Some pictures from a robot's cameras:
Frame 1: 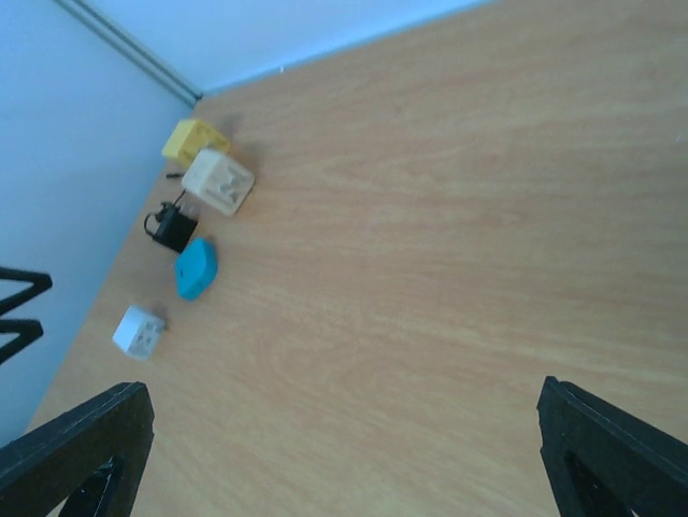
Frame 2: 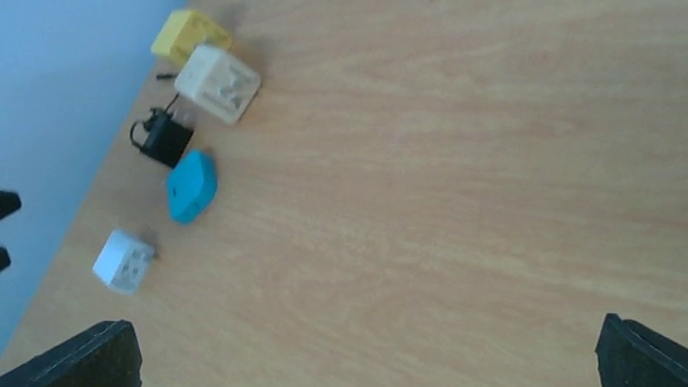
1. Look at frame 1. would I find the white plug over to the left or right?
Left.
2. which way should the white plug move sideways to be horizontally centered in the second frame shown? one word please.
Right.
